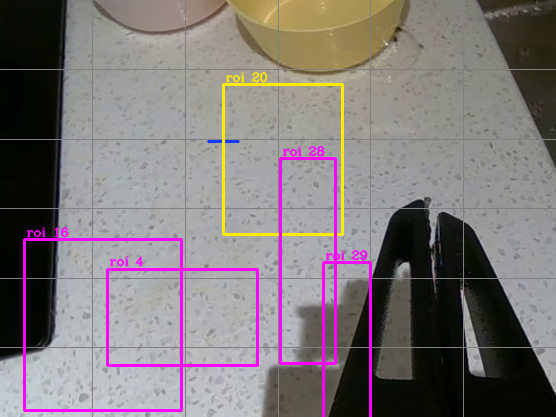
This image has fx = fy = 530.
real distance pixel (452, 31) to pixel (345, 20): 0.07 m
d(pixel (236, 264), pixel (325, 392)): 0.09 m
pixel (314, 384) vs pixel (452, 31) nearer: Pixel (314, 384)
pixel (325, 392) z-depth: 0.26 m
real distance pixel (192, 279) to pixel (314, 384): 0.09 m
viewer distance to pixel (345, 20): 0.38 m
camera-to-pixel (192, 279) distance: 0.31 m
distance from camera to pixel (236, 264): 0.31 m
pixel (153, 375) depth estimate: 0.29 m
